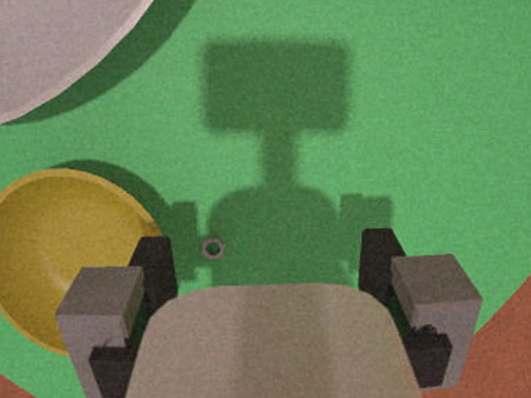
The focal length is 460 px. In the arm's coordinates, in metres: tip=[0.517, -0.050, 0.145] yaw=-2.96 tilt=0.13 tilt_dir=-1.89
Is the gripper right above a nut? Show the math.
Nut: at (213, 252)
Going straight down, the gripper lands at: (256, 207)
Error right in the image: about -0.021 m
Error up in the image: about -0.020 m
Image right, in the arm's axes = (cos(yaw), sin(yaw)) = (cos(-2.96), sin(-2.96)) = (-0.984, -0.181)
Image up, in the arm's axes = (-sin(yaw), cos(yaw)) = (0.181, -0.984)
Move = error right * image right + error up * image up = -0.021 * (-0.984, -0.181) + (-0.020) * (0.181, -0.984) = (0.017, 0.023) m
New position = tip + move = (0.517, -0.050) + (0.017, 0.023) = (0.534, -0.027) m
Distance to move = sqrt(0.017^2 + 0.023^2) = 0.029 m
Lined up (within 0.02 m)? 0.029 >= 0.02, so no
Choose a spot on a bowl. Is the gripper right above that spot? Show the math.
Bowl: at (53, 244)
Going straight down, the gripper lands at: (256, 207)
Error right in the image: about -0.097 m
Error up in the image: about -0.010 m
Image right, in the arm's axes = (cos(yaw), sin(yaw)) = (cos(-2.96), sin(-2.96)) = (-0.984, -0.181)
Image up, in the arm's axes = (-sin(yaw), cos(yaw)) = (0.181, -0.984)
Move = error right * image right + error up * image up = -0.097 * (-0.984, -0.181) + (-0.010) * (0.181, -0.984) = (0.094, 0.027) m
New position = tip + move = (0.517, -0.050) + (0.094, 0.027) = (0.611, -0.023) m
Distance to move = sqrt(0.094^2 + 0.027^2) = 0.098 m
Lined up (within 0.02 m)? 0.098 >= 0.02, so no
